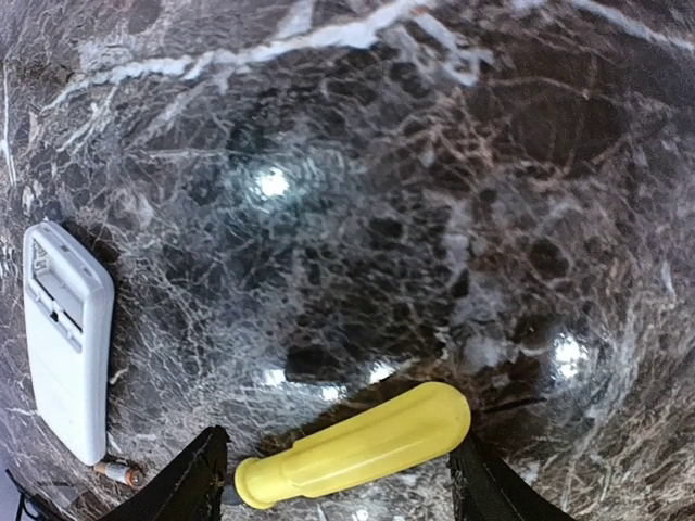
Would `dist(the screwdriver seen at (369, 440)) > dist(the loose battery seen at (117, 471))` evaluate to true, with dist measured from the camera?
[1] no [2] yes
1
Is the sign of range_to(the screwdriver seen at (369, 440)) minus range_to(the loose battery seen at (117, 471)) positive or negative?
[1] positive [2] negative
2
